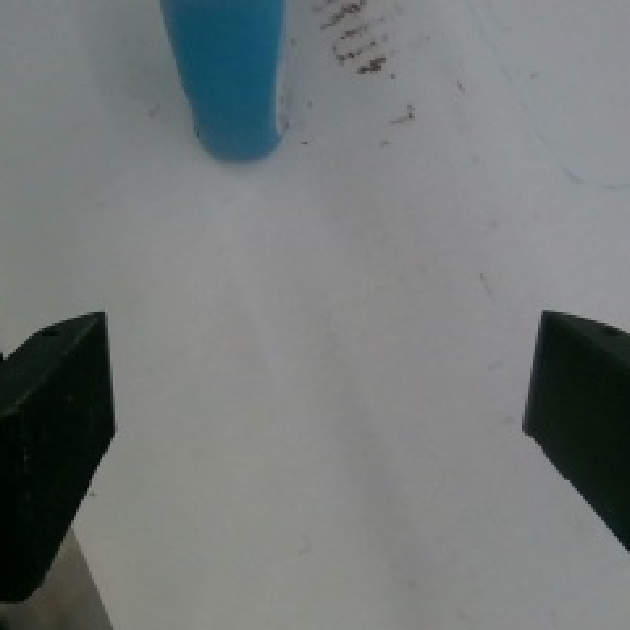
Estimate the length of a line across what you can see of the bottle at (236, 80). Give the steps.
Physical size ~ 4.0 cm
Opposite edges: (182, 80), (282, 80)
Apparent size = 282 - 182 = 100 px
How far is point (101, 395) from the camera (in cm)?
9.4
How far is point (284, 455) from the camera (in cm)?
27.9
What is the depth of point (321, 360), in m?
0.284
